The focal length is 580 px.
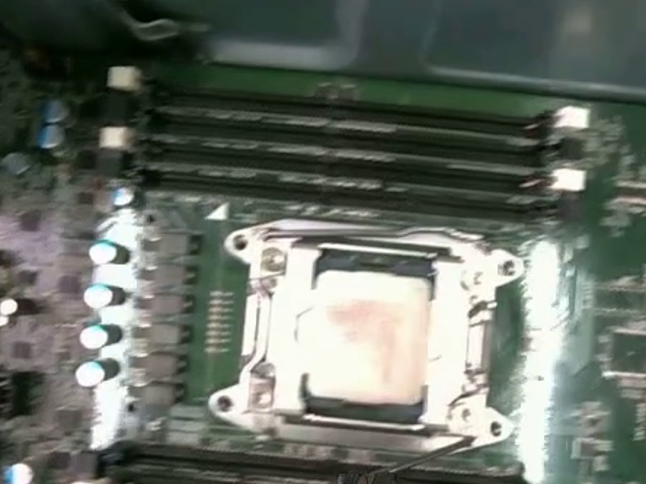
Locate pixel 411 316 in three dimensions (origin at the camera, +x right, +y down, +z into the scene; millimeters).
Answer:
(30, 25, 193)

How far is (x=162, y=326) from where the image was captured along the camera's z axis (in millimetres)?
196

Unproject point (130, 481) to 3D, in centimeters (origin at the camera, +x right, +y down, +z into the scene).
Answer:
(-6.6, 8.2, 19.2)

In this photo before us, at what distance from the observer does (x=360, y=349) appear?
0.193 metres

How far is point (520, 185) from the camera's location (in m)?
0.201

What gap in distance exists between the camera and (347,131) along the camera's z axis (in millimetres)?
204

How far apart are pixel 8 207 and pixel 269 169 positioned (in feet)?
0.310

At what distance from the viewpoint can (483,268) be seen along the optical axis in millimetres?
197

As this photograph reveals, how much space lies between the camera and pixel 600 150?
207 mm

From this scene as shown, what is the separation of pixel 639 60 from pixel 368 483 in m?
0.151

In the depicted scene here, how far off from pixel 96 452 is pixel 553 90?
0.198 meters

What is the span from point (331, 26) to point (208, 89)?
0.166ft

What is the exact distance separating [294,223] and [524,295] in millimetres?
85

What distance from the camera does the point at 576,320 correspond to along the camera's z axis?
0.658 ft

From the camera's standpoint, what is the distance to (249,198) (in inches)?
8.09

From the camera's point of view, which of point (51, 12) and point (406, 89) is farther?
point (406, 89)

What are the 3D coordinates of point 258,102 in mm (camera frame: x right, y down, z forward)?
(-23, -49, 205)

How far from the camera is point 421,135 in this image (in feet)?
0.672

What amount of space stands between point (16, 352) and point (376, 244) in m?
0.132
